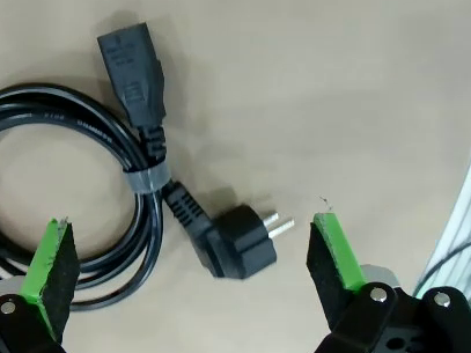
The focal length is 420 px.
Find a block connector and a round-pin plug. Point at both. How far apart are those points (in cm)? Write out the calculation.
Block connector: at (131, 70), depth ≈ 18.0 cm
Round-pin plug: at (238, 240), depth ≈ 20.1 cm
Gap across the image ≈ 9.5 cm
Depth gap = 20.1 − 18.0 = 2.1 cm
Straight-line distance = √(gap across the image² + depth gap²) = √(9.5² + 2.1²) = 9.7 cm
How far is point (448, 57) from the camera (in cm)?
21.1
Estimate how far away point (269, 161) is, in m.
0.22
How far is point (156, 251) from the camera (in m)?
0.20
